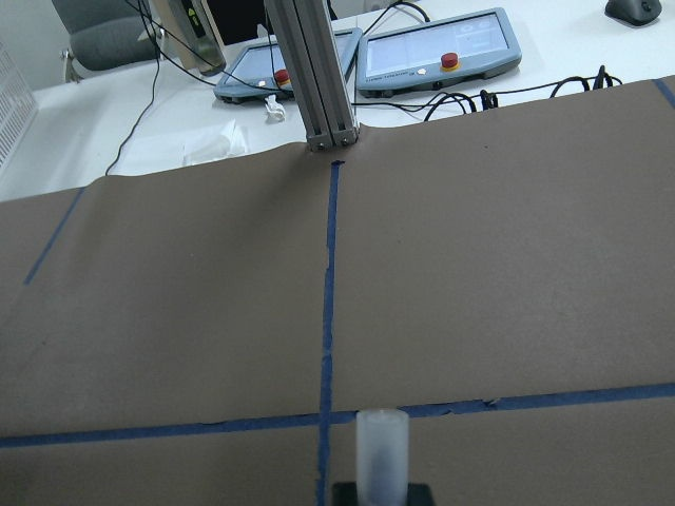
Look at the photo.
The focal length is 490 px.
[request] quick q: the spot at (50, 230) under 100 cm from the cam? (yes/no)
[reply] Yes
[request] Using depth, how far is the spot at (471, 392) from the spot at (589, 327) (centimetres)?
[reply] 11.2 cm
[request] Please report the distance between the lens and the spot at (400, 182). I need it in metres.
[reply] 0.577 m
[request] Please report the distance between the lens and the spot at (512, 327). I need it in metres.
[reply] 0.414 m
